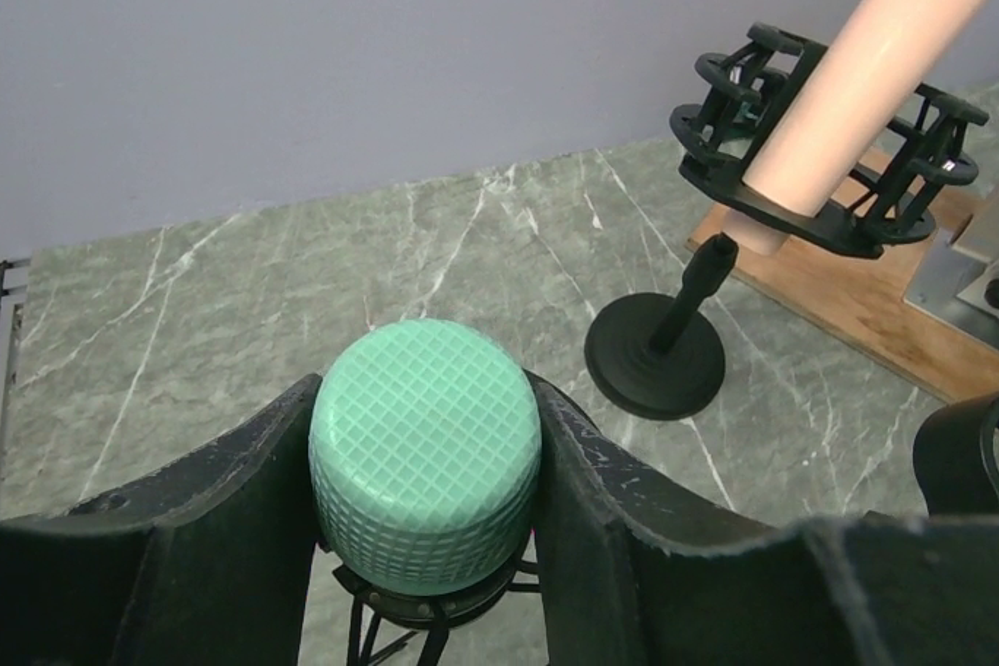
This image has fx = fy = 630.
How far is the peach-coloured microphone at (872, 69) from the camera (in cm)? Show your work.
Actual size ≈ 3.1 cm
Endpoints: (836, 40), (906, 96)
Apparent size = √((906 - 836)² + (96 - 40)²) = 90 px
Distance from the camera = focal length · actual size / apparent size = 630 · 3.1 / 90 = 21.7 cm
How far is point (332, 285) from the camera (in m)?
0.541
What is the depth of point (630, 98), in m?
0.591
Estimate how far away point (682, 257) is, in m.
0.561
